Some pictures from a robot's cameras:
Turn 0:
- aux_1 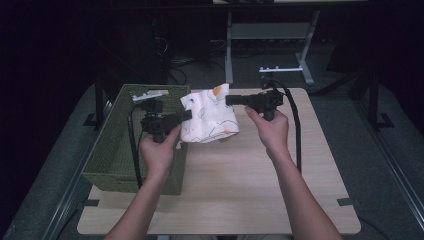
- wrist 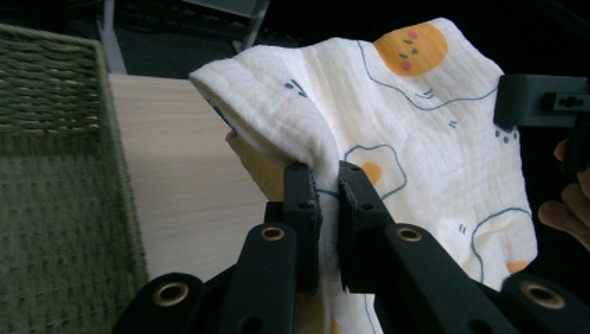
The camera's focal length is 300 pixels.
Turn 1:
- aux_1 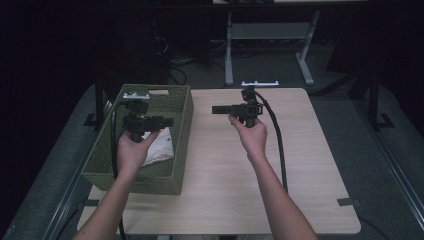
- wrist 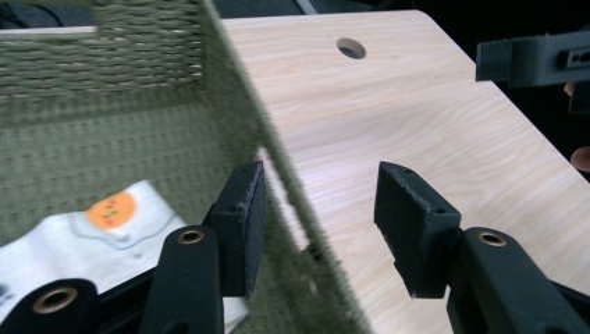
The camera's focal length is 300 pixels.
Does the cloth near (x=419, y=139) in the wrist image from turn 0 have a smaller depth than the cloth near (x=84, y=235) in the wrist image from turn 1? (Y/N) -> Y
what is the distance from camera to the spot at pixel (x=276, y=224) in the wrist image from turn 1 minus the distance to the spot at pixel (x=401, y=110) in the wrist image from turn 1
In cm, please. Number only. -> -19.5
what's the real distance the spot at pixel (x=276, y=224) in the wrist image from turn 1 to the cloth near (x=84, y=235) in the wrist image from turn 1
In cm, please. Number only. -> 14.1
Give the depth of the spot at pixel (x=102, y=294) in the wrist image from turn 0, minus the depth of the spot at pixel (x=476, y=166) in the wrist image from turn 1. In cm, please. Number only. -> -16.7
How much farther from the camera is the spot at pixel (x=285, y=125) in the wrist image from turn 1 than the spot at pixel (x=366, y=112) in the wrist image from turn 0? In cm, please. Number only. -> 22.3
